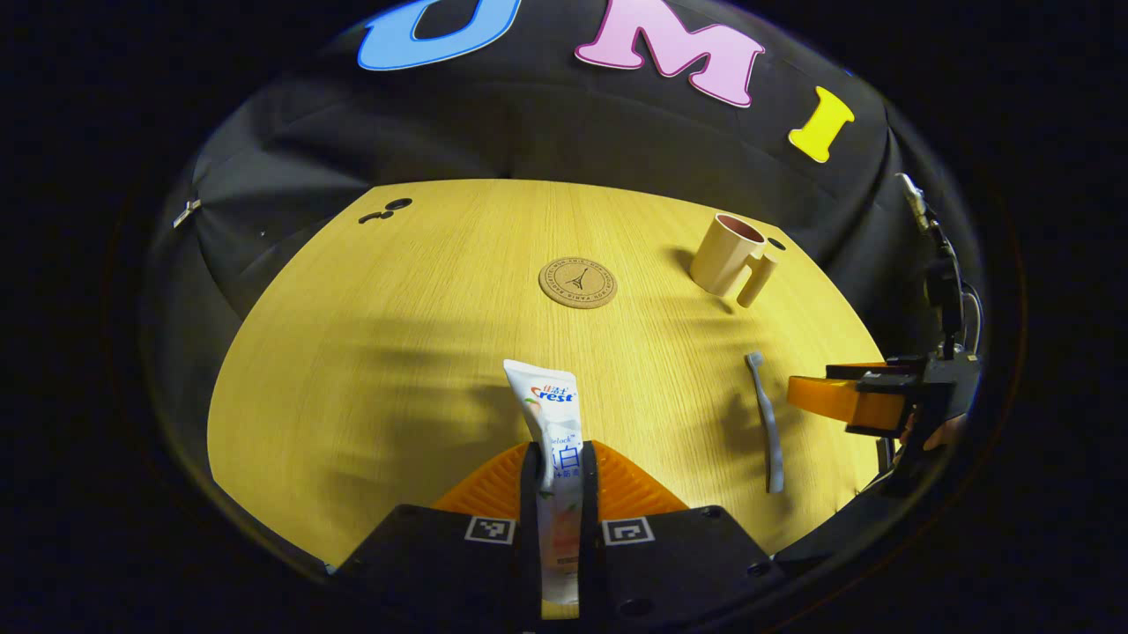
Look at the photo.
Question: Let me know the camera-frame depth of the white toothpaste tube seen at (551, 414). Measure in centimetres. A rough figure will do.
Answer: Somewhere near 13 centimetres.

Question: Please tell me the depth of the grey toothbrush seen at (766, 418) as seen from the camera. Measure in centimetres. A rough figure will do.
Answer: Roughly 22 centimetres.

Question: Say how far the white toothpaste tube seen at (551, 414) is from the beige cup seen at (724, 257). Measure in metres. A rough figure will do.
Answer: Somewhere around 0.31 metres.

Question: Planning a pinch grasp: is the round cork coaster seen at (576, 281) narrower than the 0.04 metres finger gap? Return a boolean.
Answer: false

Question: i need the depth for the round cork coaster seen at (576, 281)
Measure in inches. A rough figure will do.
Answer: It's roughly 13 inches from the lens.

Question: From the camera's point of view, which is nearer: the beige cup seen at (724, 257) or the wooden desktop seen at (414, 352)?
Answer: It's the wooden desktop.

